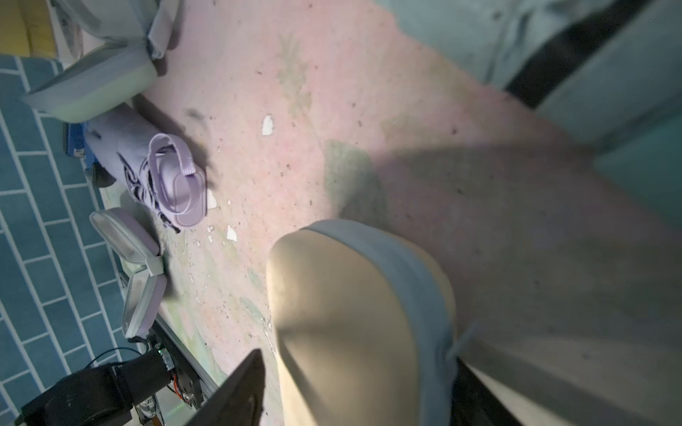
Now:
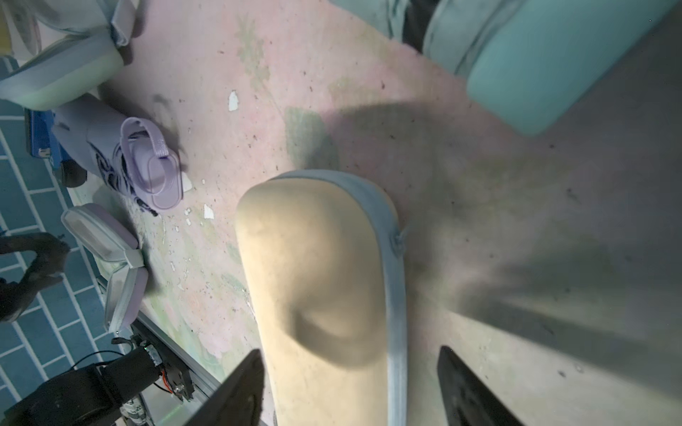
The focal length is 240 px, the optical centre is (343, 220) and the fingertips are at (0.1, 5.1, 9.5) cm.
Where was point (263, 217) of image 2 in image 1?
[287, 279]
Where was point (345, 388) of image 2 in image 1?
out of view
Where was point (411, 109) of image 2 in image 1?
[491, 163]
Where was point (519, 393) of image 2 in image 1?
out of view
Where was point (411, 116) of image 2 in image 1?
[490, 171]
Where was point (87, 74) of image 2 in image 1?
[120, 87]
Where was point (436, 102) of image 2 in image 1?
[528, 160]
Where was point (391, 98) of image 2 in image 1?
[464, 146]
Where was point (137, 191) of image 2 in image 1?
[161, 208]
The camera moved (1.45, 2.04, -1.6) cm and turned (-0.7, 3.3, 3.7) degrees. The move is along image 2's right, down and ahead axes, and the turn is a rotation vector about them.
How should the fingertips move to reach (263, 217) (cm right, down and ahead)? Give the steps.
Same point in image 1: (287, 279)
Lens distortion: small
Without the rotation = (287, 279) rotated by (0.7, -3.3, -3.7) degrees = (276, 281)
Disparity in y = 281 - 217 = 64 px
Pixels from centre = 281 - 220 = 61 px
Depth = (focal length * move down - pixels from centre * move ahead) / disparity = (240 * 2.04 - 61 * (-1.6)) / 64 = (489.6 - (-97.6)) / 64 = 587.2 / 64 = 9.2 cm
Right of the camera = (x - centre x) * depth / focal length = (263 - 343) * 9.2 / 240 = -3.1 cm
Down from the camera = (y - centre y) * depth / focal length = (217 - 220) * 9.2 / 240 = -0.1 cm
Offset = (right, down, depth) - fingertips = (-3.1, -0.1, 9.2) - (0.1, 5.1, 9.5) = (-3.2, -5.2, -0.3) cm
Would closing now pinch that exact spot? no
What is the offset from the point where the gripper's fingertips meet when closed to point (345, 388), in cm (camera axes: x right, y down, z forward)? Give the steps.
Same point in image 1: out of view, so can't triangulate
Depth ~ 9.3 cm
Right of the camera ~ 0.0 cm
Down from the camera ~ 6.1 cm
Offset = (right, down, depth) - fingertips = (0.0, 6.1, 9.3) - (0.1, 5.1, 9.5) = (-0.1, 1.0, -0.2) cm
Would closing now pinch that exact spot? yes
